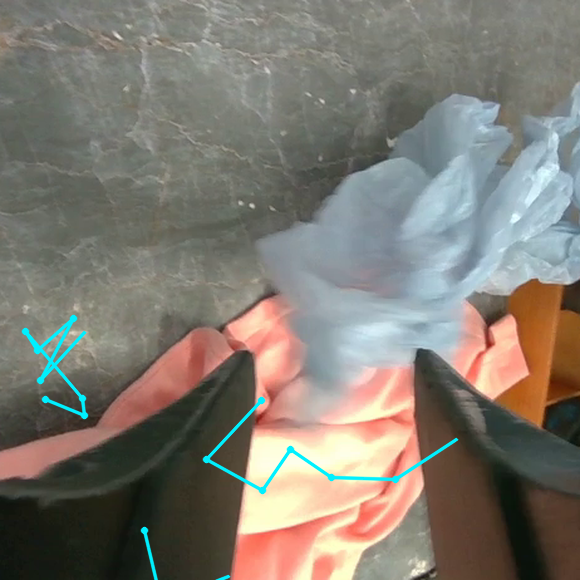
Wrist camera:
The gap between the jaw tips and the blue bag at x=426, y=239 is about 13.8 centimetres.
